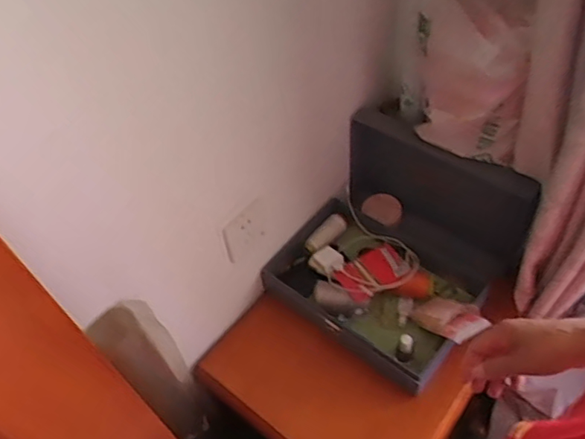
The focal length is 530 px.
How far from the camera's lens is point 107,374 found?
60.4 cm

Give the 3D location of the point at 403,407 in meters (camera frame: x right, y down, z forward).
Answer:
(0.175, 0.296, 0.834)

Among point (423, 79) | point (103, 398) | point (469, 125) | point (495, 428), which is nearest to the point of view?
point (103, 398)

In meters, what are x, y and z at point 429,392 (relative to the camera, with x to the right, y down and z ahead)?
(0.212, 0.267, 0.819)

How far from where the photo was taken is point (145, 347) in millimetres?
755

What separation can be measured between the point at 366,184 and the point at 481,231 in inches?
10.67

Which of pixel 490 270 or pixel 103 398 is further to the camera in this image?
pixel 490 270

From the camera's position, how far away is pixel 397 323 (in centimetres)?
96.5

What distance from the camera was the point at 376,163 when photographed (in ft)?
3.517

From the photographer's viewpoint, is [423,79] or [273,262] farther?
[273,262]

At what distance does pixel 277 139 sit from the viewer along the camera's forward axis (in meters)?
1.413

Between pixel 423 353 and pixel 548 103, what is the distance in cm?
46.9

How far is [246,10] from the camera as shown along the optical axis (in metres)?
1.190

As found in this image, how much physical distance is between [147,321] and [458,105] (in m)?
0.568

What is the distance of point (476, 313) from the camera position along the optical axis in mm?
870

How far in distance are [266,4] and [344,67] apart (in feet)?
0.768

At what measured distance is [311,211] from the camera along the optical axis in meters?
1.500

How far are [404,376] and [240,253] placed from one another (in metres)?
0.341

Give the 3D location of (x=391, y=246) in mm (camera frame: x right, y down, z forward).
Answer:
(192, 53, 1026)

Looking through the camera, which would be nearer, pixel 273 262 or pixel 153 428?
pixel 153 428

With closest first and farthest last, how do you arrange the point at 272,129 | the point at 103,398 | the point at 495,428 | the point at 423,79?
the point at 103,398 → the point at 423,79 → the point at 495,428 → the point at 272,129

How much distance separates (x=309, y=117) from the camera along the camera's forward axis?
138.3 centimetres

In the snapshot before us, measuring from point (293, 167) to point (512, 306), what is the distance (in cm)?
67.2
